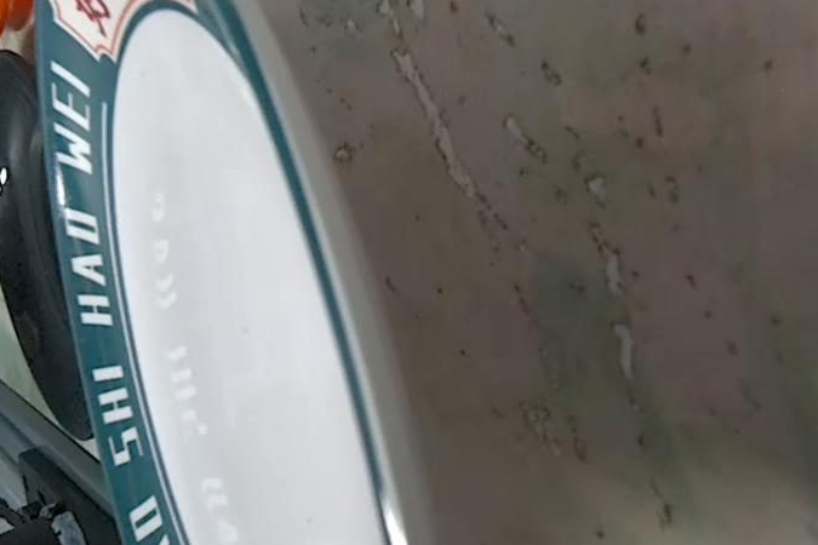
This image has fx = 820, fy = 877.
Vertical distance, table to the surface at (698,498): 0.0 centimetres.
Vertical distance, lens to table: 10.5 centimetres.
